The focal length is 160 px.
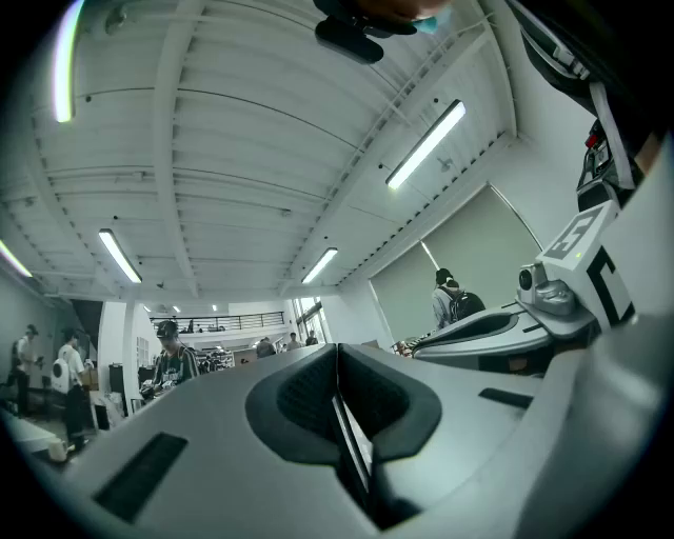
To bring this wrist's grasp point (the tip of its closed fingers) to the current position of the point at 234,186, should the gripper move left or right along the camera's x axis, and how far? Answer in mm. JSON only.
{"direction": "left", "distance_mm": 1283}

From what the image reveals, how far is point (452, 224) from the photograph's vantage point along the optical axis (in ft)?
10.494

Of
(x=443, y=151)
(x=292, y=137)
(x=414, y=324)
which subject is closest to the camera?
(x=292, y=137)

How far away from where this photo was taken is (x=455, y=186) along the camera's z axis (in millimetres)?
2824

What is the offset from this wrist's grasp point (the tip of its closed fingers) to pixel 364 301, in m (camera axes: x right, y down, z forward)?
(0.928, 1.036, 4.944)

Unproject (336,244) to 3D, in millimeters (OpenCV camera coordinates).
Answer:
(9, -538, 3609)

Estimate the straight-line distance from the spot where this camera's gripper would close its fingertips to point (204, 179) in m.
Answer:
2.296

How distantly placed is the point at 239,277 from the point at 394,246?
3.992 m

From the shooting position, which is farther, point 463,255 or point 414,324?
point 414,324

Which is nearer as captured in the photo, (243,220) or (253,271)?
(243,220)

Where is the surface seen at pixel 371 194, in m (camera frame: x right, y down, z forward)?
(0.614, -1.296, 2.598)

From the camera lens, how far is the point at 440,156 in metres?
2.205

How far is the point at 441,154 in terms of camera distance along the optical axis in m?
2.159

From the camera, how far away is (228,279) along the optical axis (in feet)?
10.664

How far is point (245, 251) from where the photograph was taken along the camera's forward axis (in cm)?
274.3

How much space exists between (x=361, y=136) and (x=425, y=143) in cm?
79.9

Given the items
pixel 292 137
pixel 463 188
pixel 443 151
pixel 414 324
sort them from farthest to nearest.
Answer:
pixel 414 324, pixel 463 188, pixel 443 151, pixel 292 137

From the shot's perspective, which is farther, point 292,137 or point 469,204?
point 469,204

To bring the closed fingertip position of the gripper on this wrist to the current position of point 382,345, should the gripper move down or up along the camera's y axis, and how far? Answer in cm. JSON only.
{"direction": "down", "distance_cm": 239.6}

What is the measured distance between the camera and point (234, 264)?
2932mm

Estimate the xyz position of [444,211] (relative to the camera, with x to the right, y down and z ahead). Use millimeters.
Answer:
(2527, -1330, 3160)

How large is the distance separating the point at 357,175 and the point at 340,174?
0.801 ft

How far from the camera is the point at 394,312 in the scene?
442.9 centimetres

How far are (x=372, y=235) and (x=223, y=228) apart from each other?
309.4 cm

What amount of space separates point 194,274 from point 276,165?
9.065ft

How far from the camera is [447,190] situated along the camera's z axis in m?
2.974

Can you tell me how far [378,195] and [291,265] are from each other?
2474 millimetres
